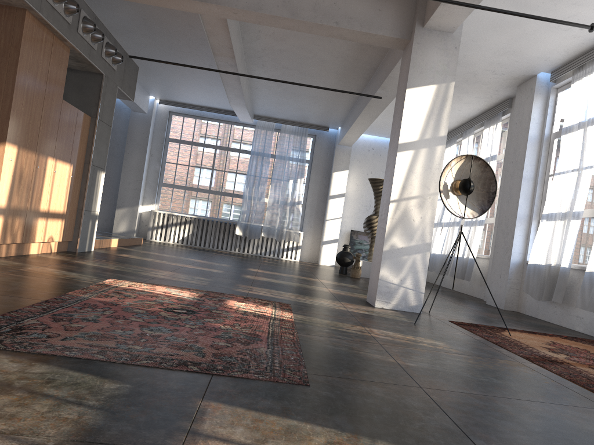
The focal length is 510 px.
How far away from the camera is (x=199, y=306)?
431 centimetres

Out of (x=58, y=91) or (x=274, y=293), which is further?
(x=58, y=91)

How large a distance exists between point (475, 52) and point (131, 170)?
9.97m

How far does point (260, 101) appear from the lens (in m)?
13.1

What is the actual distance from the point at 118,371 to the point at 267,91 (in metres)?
10.5

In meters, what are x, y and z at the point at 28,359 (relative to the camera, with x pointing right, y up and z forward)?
(-1.29, -0.56, 2.29)

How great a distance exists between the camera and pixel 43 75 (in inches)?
239

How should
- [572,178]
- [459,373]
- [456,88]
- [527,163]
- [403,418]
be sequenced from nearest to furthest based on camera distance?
[403,418] < [459,373] < [572,178] < [527,163] < [456,88]

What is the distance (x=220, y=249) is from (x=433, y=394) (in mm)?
12320

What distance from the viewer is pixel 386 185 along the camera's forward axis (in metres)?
6.64

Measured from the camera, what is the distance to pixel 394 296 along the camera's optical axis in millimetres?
6261

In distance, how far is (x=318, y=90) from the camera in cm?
1130

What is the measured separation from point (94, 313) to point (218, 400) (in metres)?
1.70

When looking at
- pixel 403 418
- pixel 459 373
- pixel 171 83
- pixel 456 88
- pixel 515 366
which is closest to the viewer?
pixel 403 418

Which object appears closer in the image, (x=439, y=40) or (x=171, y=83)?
(x=439, y=40)

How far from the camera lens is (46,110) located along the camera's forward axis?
629cm

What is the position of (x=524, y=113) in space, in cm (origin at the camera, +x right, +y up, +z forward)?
(354, 207, 886)

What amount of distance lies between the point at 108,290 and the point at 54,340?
1.87 m

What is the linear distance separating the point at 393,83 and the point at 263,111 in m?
6.22

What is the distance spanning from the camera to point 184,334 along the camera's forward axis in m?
3.23

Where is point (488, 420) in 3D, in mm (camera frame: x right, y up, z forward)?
(789, -867, 2383)

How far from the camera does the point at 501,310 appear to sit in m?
8.38

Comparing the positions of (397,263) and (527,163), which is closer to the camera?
(397,263)
